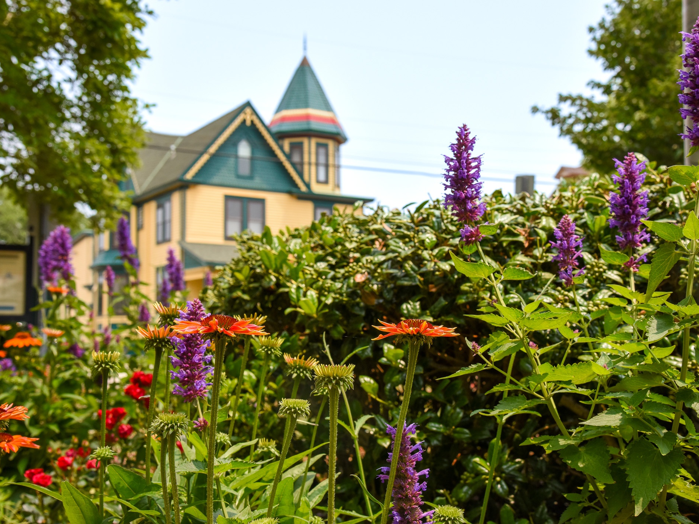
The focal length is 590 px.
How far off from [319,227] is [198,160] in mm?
20088

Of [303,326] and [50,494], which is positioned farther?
[303,326]

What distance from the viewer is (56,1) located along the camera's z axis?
35.8 ft

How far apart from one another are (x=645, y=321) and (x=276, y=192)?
22795 mm

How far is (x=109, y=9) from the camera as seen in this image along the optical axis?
35.1ft

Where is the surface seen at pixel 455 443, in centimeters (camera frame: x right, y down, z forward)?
(41, 71, 230)

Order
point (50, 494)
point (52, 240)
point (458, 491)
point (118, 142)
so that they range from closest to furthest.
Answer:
point (50, 494), point (458, 491), point (52, 240), point (118, 142)

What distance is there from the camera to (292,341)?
2.60 meters

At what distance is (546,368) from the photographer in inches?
61.4

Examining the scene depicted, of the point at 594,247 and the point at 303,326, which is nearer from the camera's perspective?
the point at 594,247

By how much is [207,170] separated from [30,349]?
58.5 ft

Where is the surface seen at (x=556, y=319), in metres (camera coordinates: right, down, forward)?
(0.55, 0.15, 1.56)

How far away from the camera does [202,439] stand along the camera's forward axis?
1.86 meters

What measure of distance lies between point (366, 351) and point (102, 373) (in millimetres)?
1037

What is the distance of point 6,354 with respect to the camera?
6.59m

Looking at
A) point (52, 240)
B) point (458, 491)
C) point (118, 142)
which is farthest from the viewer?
point (118, 142)

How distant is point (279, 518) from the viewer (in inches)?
64.4

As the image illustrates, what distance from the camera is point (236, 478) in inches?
70.1

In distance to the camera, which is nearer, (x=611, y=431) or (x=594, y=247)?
(x=611, y=431)

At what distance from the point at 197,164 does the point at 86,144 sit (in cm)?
1137

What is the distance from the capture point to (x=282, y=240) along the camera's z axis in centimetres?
337

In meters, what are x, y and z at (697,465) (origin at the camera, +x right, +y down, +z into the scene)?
(1.28, 0.75, 2.17)

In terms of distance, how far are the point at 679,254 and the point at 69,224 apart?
1289cm
